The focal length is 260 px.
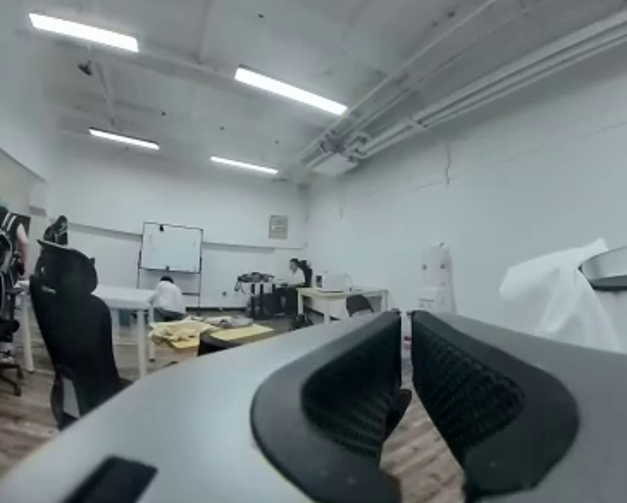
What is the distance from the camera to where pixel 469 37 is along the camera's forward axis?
1917mm

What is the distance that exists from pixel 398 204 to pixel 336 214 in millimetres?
1897

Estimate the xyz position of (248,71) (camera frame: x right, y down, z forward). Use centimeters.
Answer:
(-72.6, -164.8, 219.8)

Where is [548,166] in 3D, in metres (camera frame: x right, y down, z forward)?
(2.185, -0.725, 1.692)

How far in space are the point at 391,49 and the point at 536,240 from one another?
2.85 m

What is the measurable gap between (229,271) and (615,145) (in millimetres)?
6865

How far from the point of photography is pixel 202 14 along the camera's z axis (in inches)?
90.49

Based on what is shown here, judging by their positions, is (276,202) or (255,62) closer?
(255,62)

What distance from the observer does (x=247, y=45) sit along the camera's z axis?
107.60 inches

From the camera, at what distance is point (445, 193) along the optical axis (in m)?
2.89

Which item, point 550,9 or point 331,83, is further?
point 331,83

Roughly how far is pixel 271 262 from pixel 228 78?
429.2cm

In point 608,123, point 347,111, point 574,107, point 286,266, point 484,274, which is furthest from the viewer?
point 286,266

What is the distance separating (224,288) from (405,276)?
4210 millimetres

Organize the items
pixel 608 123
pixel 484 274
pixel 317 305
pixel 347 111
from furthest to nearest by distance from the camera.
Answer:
1. pixel 317 305
2. pixel 347 111
3. pixel 484 274
4. pixel 608 123

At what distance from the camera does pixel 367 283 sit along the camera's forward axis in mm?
4387

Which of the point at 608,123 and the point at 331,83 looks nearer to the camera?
the point at 608,123

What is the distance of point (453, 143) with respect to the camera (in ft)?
8.98

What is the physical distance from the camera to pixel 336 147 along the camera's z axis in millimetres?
4138

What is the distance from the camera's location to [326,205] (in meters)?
5.88

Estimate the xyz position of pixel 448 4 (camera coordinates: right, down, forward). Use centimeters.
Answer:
(125.0, -261.0, 169.6)

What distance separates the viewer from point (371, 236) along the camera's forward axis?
4308 millimetres

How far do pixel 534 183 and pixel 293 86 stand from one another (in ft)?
8.80
